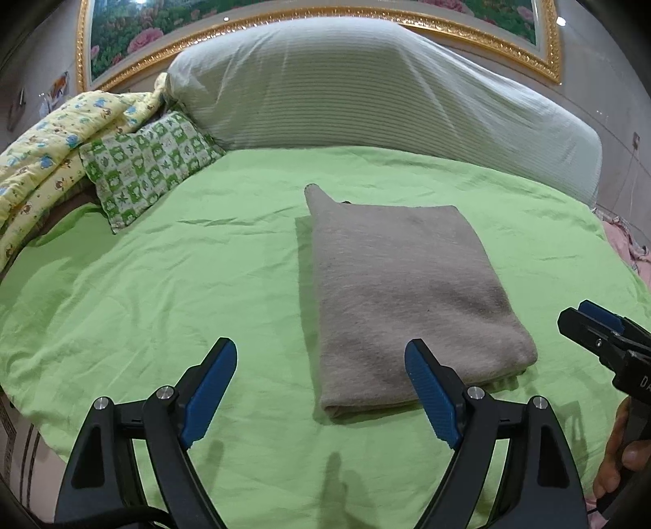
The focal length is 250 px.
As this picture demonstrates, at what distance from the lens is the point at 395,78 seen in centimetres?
42.9

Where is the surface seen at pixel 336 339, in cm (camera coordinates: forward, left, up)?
(19.6, -1.3, -5.3)

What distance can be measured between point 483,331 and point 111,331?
16.94 inches

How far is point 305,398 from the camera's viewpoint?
0.21 meters

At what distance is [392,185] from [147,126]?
0.64 meters

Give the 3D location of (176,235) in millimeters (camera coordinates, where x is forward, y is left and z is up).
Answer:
(384, 248, 64)

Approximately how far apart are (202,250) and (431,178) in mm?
508

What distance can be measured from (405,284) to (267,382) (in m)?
0.16

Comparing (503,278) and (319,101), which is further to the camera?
(319,101)

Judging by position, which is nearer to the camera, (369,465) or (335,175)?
(369,465)

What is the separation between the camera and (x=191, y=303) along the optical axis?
0.923 feet

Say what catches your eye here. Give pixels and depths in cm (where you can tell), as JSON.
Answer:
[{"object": "green patterned pillow", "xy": [151, 163], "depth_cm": 46.1}, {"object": "yellow quilt", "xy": [53, 155]}, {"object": "long striped bolster", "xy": [366, 90], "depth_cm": 45.9}, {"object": "sheet", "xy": [204, 285], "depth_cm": 30.4}, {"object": "grey garment", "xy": [407, 301], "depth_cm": 21.3}]

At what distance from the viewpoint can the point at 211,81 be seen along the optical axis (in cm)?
45.9

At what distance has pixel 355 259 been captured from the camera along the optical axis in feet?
0.78

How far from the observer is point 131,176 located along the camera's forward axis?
42.4 centimetres

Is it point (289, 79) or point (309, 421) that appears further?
point (289, 79)

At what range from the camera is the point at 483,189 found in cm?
50.5

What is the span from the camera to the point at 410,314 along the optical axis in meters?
0.21
